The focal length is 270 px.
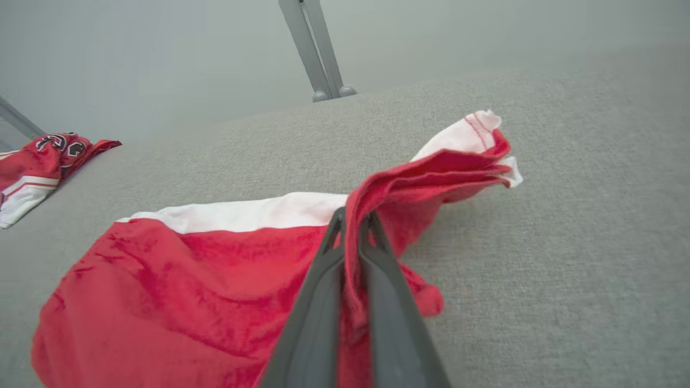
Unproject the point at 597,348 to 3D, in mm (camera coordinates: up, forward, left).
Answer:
(-73, 120, -118)

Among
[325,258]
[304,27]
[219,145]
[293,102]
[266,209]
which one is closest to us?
[325,258]

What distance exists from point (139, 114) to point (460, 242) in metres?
0.929

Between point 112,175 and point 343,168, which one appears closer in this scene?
point 343,168

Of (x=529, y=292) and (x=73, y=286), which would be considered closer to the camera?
(x=529, y=292)

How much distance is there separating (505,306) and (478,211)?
62mm

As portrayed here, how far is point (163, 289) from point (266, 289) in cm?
6.9

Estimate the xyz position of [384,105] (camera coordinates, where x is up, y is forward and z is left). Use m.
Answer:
(0.100, 0.304, -0.044)

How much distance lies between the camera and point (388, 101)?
31.0 cm

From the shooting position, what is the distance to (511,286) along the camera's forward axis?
5.72 inches

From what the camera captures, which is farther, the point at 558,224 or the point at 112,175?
the point at 112,175

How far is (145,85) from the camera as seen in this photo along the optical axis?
26.79 inches

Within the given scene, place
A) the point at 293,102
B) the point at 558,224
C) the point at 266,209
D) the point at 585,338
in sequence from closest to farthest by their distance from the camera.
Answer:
the point at 585,338, the point at 558,224, the point at 266,209, the point at 293,102

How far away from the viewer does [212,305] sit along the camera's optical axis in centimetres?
15.4

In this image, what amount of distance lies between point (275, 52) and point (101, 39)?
42.1 cm

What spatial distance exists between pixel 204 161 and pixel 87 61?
661mm

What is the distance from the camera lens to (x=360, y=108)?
314 mm

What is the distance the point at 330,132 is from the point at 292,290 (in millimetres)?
182

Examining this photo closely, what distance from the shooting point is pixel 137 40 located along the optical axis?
0.590 meters

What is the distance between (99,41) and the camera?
0.598 meters

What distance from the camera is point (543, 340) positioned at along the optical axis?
127mm

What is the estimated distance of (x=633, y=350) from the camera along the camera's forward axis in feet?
0.377

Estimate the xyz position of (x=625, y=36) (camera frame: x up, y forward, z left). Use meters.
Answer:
(0.300, 0.476, -0.531)
